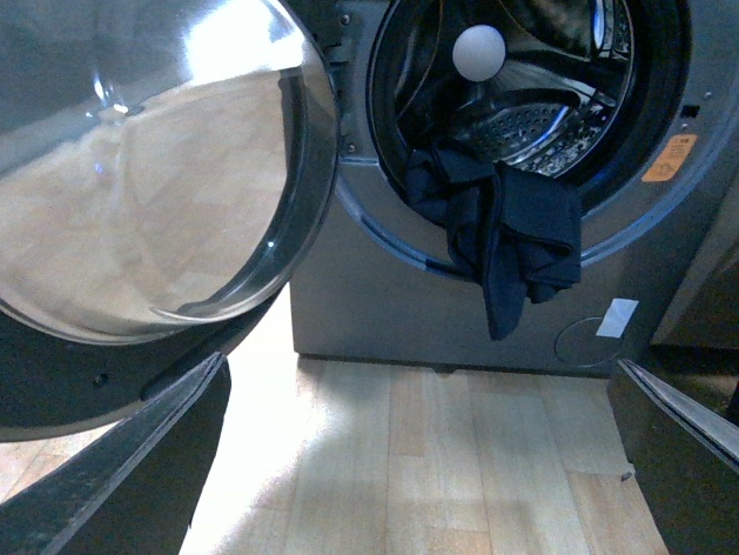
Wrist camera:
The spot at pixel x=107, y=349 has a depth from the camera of 36.3 cm.
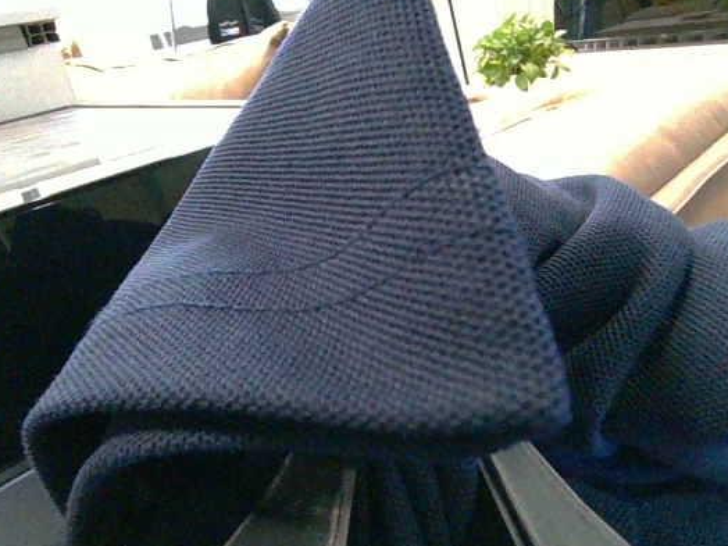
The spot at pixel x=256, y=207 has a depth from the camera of 7.5 cm.
